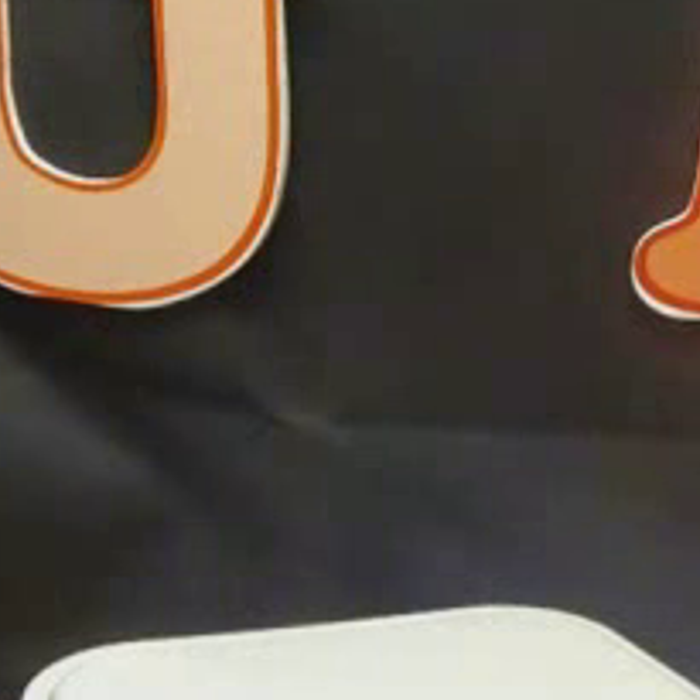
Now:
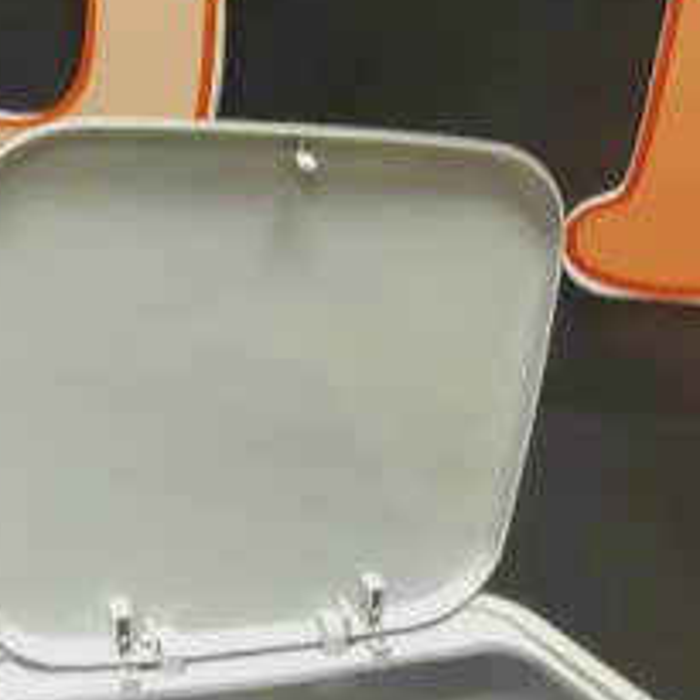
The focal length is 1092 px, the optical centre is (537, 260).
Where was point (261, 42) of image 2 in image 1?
[325, 95]
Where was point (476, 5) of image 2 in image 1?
[531, 41]
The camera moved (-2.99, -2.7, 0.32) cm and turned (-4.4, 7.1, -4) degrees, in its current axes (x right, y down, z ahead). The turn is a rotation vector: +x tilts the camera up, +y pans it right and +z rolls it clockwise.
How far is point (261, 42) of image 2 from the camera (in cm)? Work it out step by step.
Match in image 1: (325, 95)
Lens distortion: too large to triangulate
Depth by eye ≈ 53.4 cm
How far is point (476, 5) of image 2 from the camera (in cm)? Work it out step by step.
Match in image 1: (531, 41)
Lens distortion: too large to triangulate
Depth by eye ≈ 54.0 cm
